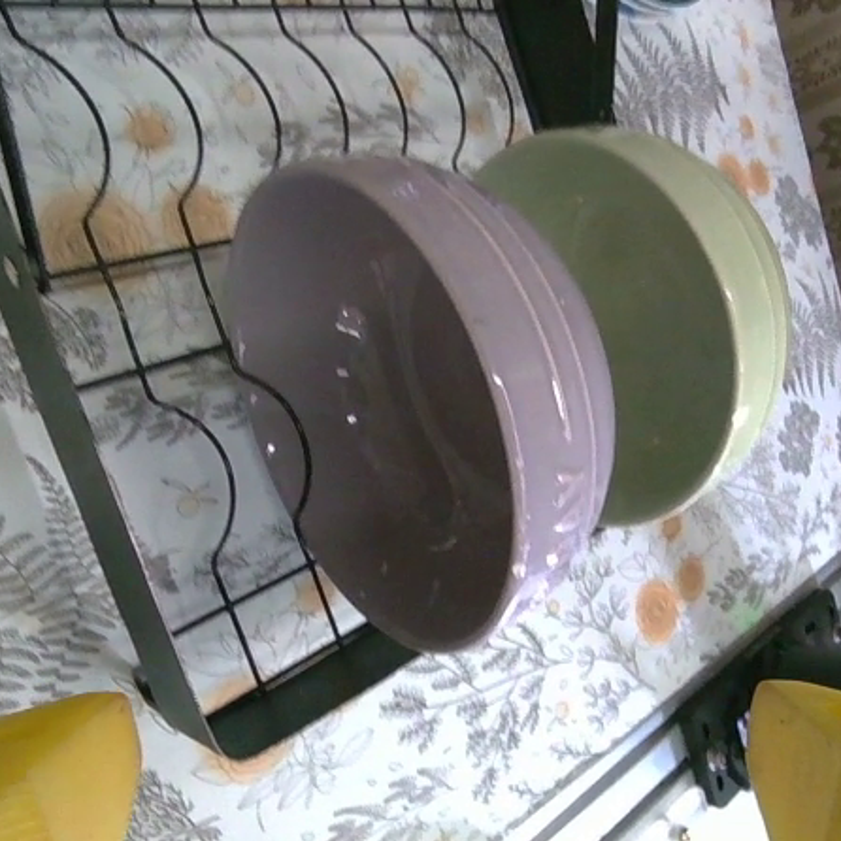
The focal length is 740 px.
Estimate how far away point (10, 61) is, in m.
0.261
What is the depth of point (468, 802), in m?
0.348
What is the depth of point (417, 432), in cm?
27.3
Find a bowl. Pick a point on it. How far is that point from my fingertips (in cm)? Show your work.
Where the fingertips would meet: at (439, 722), depth ≈ 9.4 cm
Bowl: at (428, 344), depth ≈ 25.7 cm
Ahead = object depth - fingertip depth = 25.7 - 9.4 = 16.3 cm
Right of the fingertips ≈ 0.0 cm
Down from the fingertips ≈ -7.3 cm
Distance = √(ahead² + right² + down²) = √(16.3² + 0.0² + (-7.3)²) = 17.9 cm
